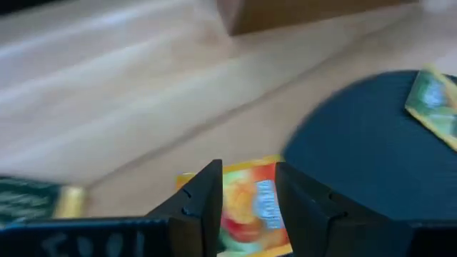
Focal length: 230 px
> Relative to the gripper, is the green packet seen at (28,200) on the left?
Yes.
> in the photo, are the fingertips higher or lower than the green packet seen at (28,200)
In the photo, the fingertips appear higher than the green packet seen at (28,200).
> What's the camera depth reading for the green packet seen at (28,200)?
Depth: 132 millimetres.
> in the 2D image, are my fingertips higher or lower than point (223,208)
The fingertips are higher in the 2D image.
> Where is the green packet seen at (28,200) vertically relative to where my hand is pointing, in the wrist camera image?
Offset is 28 millimetres down.
